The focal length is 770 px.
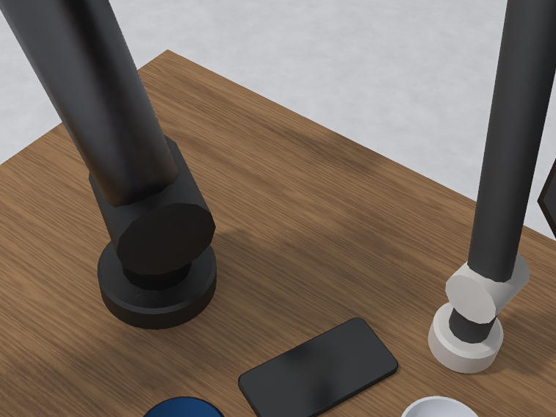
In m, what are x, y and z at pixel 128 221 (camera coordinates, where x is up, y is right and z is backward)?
(-0.011, -0.129, -0.661)

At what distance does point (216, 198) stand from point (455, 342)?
32.7 cm

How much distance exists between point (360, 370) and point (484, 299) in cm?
14.6

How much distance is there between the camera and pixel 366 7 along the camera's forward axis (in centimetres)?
255.2

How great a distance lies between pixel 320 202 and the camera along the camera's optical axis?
35.80 inches

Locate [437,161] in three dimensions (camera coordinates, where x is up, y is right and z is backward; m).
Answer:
(0.127, 0.428, -2.057)

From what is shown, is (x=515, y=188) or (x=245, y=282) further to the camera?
(x=245, y=282)

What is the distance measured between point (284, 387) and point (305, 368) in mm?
30

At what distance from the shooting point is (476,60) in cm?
238.0

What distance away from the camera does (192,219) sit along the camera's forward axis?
0.687 metres

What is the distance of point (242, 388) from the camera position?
728 mm

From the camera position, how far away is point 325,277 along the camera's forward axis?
83.4 cm

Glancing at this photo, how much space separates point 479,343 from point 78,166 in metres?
0.510

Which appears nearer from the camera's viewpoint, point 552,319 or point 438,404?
point 438,404

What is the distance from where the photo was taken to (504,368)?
76.6 centimetres

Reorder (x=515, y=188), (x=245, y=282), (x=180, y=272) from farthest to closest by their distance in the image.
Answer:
(x=245, y=282), (x=180, y=272), (x=515, y=188)

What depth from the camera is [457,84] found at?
7.517 ft

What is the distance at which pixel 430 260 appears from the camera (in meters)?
0.858

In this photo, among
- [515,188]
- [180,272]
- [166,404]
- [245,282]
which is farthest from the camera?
[245,282]

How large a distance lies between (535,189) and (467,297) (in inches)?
55.61

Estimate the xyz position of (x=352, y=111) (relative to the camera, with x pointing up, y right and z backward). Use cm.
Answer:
(27.7, 21.3, -218.1)

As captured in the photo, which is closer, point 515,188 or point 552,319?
point 515,188

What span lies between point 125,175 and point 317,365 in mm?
269
